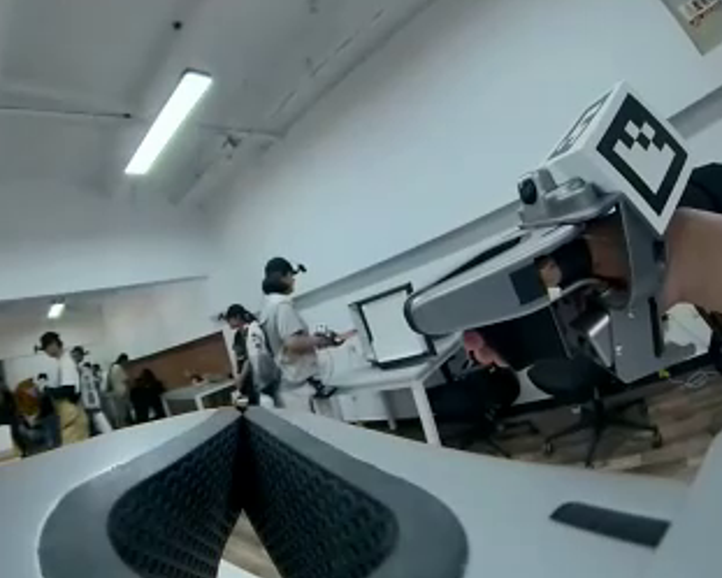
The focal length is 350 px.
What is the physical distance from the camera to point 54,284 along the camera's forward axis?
2.47 metres

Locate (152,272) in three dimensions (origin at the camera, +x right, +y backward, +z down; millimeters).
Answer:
(-2238, -3352, -129)

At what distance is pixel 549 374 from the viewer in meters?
2.01

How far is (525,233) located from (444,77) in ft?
8.98

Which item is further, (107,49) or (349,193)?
(349,193)

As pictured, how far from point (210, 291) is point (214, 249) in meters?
0.57

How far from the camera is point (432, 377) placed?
9.381 ft

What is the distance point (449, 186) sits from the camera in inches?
104.51

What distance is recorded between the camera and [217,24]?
1.92 metres

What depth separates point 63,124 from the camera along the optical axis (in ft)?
6.74

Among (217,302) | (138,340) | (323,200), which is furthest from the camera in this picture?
(138,340)

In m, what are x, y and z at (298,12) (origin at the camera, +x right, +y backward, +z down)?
(-0.335, -2.135, -2.054)

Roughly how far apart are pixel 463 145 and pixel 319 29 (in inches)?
56.95

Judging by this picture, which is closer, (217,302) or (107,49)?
(107,49)

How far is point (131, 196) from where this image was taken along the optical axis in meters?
3.33

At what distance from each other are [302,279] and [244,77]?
6.546 feet

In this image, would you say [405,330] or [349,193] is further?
[349,193]

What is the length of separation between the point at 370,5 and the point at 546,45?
1310mm

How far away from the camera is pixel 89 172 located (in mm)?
2802

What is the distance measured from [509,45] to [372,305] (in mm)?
2048

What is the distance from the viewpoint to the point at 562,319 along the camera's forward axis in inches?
8.79

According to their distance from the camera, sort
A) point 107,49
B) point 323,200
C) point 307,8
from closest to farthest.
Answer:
point 107,49 → point 307,8 → point 323,200

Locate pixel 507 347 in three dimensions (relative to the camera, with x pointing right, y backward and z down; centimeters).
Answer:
(10.0, -24.9, 4.0)
